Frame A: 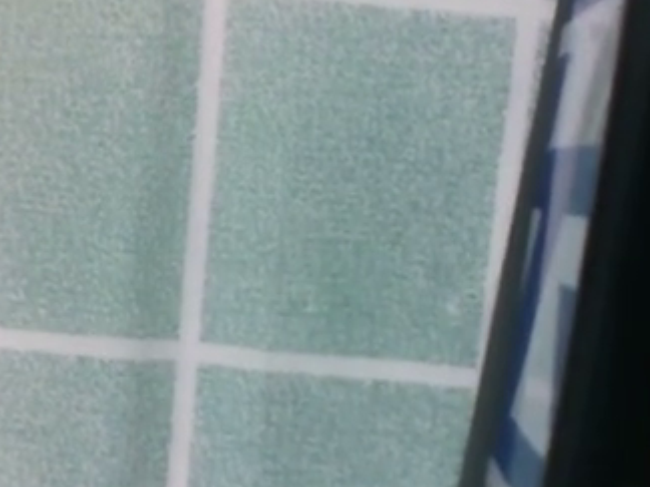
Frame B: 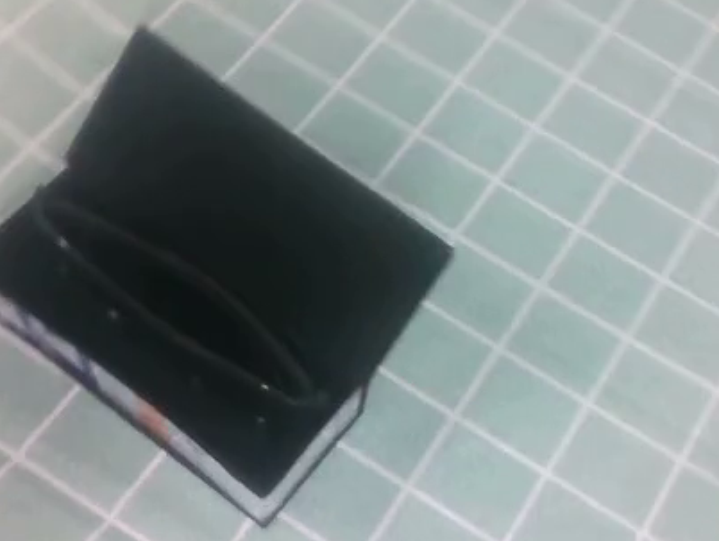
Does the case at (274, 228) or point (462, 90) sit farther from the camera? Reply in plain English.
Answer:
Point (462, 90) is further.
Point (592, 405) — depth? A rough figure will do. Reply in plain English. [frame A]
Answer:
It's roughly 124 mm from the lens.
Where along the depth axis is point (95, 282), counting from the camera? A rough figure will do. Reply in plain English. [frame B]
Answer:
Close to 449 mm.
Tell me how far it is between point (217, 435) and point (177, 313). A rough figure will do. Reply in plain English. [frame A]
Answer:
Around 17 mm.
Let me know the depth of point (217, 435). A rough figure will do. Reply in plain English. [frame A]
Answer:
Maybe 157 mm.
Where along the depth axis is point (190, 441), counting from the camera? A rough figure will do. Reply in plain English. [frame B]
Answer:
The camera is 426 mm from point (190, 441).
